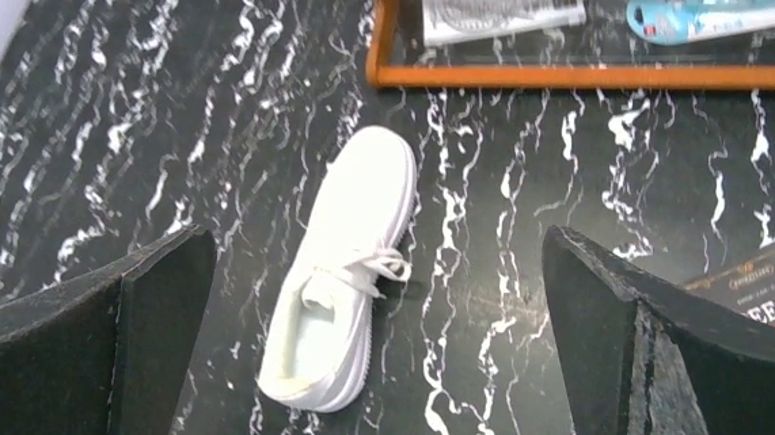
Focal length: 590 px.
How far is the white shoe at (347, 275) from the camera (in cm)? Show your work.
Real size ≈ 26.6 cm
Opposite edges: (296, 407), (401, 138)
Apparent size = √((401 − 296)² + (407 − 138)²) = 289 px
Depth = focal length × real size ÷ apparent size = 590 × 26.6 ÷ 289 = 54.3 cm
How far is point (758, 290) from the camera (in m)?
0.50
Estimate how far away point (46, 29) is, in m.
0.85
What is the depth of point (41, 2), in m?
0.88
